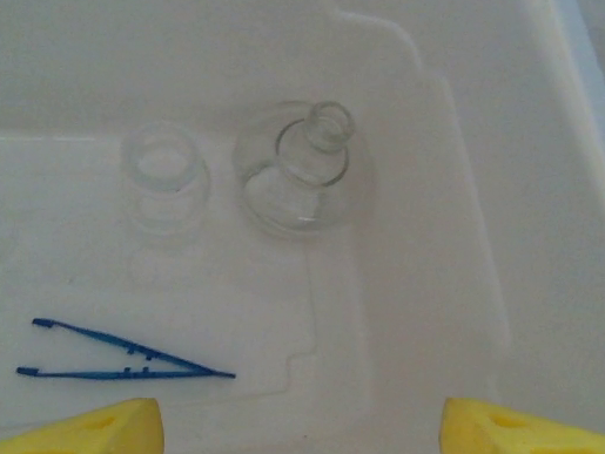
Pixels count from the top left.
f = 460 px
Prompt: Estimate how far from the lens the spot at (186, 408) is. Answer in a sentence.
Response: Along the camera's viewing axis, the spot at (186, 408) is 9.5 inches out.

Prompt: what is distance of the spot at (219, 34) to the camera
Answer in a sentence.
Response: Relative to the camera, the spot at (219, 34) sits at a depth of 9.4 inches.

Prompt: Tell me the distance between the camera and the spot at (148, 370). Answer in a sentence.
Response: The spot at (148, 370) has a depth from the camera of 9.5 inches.

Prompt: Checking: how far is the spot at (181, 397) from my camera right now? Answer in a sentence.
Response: The range from the camera to the spot at (181, 397) is 9.5 inches.

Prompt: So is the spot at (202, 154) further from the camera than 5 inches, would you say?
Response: yes

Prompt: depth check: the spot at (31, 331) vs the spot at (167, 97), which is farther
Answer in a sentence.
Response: Between the spot at (31, 331) and the spot at (167, 97), the greater distance from the camera belongs to the spot at (167, 97).

